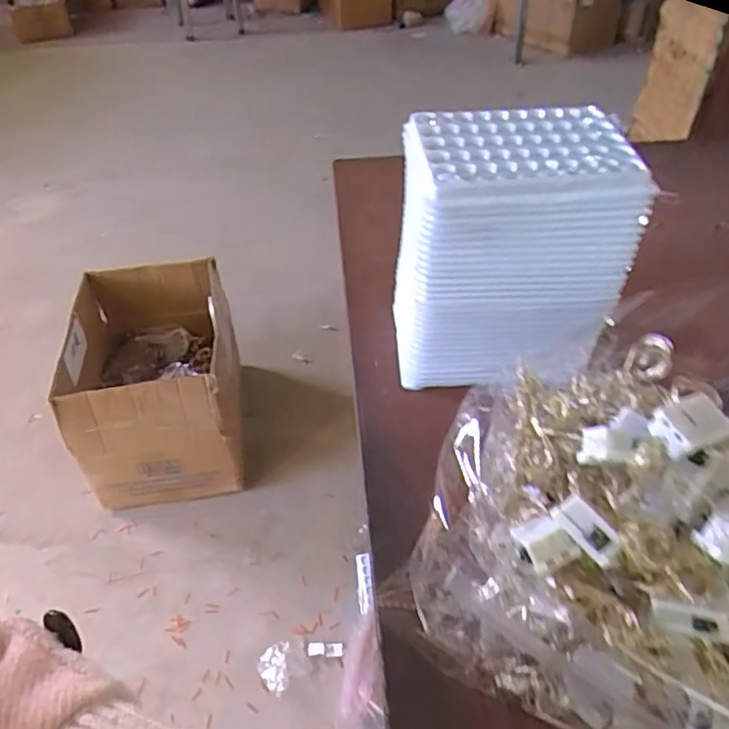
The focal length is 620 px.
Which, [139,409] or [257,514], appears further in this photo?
[257,514]

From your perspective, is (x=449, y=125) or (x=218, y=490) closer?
(x=449, y=125)

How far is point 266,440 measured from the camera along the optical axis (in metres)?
1.350

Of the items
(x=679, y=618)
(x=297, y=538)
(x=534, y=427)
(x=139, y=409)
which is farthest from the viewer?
(x=297, y=538)

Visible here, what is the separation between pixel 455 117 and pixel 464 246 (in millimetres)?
86

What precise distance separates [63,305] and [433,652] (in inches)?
59.45

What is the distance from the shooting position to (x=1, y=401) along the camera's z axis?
143.9 cm

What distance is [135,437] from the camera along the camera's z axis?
3.513 ft

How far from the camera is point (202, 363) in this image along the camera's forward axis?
4.300 feet

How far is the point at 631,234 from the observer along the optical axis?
1.177 ft

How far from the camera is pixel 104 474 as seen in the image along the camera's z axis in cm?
110.9

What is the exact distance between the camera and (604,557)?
227 millimetres

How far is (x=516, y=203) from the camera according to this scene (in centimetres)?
34.3

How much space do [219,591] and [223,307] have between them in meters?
0.562

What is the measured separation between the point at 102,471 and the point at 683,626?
106.1 centimetres

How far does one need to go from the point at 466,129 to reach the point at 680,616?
28.0 cm

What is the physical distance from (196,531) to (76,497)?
0.255m

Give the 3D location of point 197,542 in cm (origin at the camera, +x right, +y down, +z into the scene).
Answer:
(-31.2, 33.3, 115.8)

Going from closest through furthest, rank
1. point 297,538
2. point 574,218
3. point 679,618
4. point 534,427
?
point 679,618 → point 534,427 → point 574,218 → point 297,538

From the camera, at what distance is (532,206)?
0.346m

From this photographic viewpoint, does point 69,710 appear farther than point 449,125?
No

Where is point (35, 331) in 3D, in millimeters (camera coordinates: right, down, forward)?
(-829, -82, 1558)

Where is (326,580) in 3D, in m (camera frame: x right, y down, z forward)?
(-0.068, 0.387, 1.105)
